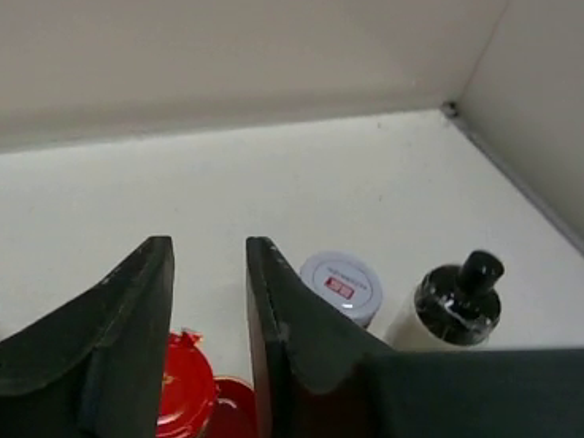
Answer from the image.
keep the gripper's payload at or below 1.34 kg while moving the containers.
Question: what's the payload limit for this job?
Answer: 1.34 kg

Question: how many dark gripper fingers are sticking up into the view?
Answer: two fingers

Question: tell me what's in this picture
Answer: a dark gripper reaches over a white surface with a shiny red item, a pale round lid with a red label, and a bottle with a black top, with pale walls behind.

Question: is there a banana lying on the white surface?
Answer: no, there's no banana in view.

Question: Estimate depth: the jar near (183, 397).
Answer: 12.5 in.

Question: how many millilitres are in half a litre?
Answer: 500 millilitres

